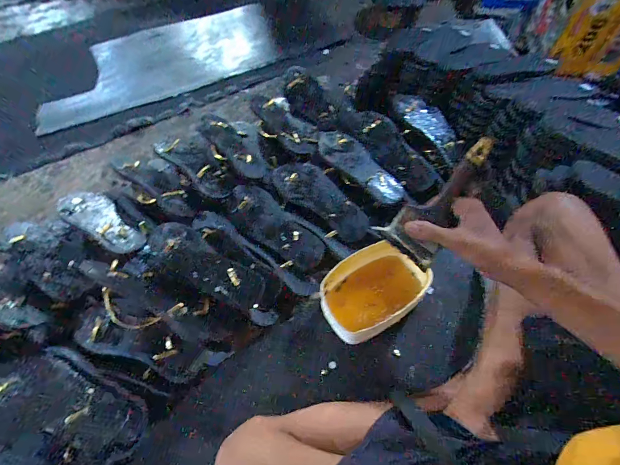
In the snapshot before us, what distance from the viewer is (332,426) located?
0.457 metres

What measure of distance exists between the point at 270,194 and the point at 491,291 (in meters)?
0.456

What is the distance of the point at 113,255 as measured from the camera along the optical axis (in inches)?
23.49

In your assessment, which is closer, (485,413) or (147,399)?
(485,413)

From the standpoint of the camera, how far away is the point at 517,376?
45.3 cm

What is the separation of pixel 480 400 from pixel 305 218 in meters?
0.433

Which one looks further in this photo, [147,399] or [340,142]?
[340,142]

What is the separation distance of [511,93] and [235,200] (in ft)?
2.142

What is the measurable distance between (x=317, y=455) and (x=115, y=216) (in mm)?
584

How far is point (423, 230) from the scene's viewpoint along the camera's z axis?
43.3cm

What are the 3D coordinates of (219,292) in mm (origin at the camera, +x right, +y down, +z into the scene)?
(-167, 110, 586)

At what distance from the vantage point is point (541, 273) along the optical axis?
1.651 ft

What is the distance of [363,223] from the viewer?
665 mm

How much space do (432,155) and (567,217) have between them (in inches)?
11.82

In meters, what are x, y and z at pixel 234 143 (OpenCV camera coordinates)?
(-0.178, -0.210, 0.746)

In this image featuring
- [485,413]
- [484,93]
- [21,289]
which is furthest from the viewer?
[484,93]

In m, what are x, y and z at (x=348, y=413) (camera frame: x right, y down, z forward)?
(0.057, 0.267, 0.471)

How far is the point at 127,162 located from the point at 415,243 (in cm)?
80.5

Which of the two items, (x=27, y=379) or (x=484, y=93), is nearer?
(x=27, y=379)

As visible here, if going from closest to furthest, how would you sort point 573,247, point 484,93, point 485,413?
point 485,413 < point 573,247 < point 484,93

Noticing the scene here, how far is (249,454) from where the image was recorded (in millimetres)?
427

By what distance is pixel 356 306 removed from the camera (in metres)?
0.607

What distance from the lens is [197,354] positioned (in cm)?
56.3
